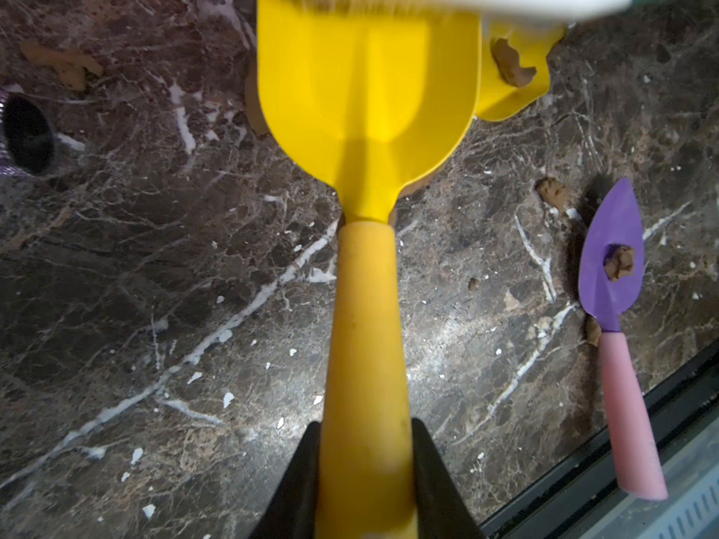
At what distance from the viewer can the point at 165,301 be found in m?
0.176

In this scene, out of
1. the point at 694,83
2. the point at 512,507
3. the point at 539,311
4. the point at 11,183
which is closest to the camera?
the point at 512,507

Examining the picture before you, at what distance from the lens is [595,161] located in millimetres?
248

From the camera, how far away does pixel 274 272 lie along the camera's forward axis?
0.623ft

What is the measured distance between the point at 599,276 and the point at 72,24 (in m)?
0.384

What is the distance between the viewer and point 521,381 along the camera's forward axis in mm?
232

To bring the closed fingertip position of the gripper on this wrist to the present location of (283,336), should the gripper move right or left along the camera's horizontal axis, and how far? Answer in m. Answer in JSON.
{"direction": "left", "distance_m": 0.048}

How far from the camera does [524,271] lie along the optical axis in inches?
9.15

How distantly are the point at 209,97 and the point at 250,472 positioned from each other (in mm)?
215

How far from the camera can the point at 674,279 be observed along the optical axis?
0.885 ft

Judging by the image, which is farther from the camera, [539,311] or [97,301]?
[539,311]

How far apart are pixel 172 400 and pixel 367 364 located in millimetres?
160

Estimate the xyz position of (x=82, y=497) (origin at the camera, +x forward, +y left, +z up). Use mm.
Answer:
(168, 151, -116)

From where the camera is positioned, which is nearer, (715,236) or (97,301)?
(97,301)

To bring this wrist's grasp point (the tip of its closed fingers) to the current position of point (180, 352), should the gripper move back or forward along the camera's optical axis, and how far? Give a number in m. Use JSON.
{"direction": "forward", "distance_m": 0.081}

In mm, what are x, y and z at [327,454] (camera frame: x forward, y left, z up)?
(69, 7, -39)

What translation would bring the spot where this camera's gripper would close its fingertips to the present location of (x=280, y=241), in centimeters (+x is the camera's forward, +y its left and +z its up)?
(9.4, 5.0, 6.5)

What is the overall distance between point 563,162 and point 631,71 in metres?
0.108

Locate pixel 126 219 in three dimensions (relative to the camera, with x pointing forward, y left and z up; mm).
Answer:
(171, 133, 27)

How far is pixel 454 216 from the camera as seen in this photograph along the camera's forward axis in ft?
0.716

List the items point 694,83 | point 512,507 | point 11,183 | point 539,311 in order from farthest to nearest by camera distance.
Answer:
point 694,83 → point 539,311 → point 11,183 → point 512,507

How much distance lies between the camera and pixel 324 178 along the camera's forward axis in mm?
94

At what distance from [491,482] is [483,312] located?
11.7cm

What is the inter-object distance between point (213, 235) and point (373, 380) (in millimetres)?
149

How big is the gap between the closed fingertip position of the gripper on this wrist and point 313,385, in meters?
0.106

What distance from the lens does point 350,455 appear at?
0.067 meters

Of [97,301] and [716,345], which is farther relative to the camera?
[716,345]
